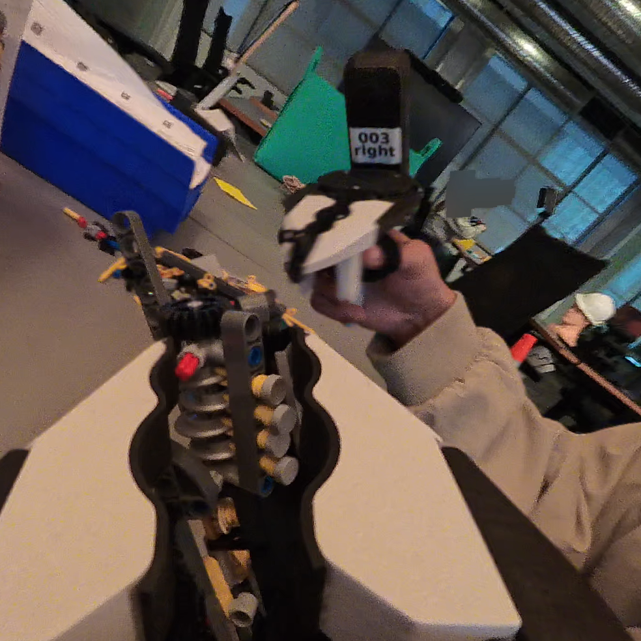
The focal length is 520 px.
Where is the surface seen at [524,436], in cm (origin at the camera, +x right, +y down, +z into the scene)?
(17.7, 11.0, 49.4)

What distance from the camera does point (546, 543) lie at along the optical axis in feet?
0.26

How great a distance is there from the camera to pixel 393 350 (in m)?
0.50

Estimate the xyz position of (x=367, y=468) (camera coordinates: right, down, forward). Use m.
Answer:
(0.007, 0.026, 0.089)

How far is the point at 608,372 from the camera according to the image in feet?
11.46

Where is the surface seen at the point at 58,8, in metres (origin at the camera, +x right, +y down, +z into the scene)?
(-0.295, -0.337, 0.591)

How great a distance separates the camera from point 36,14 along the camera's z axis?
585mm

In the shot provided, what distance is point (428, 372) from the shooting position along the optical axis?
0.48m

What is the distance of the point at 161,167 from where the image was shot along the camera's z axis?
1.688ft

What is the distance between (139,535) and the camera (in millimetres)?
70

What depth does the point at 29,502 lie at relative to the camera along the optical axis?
7.3cm

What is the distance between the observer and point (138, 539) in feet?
0.23
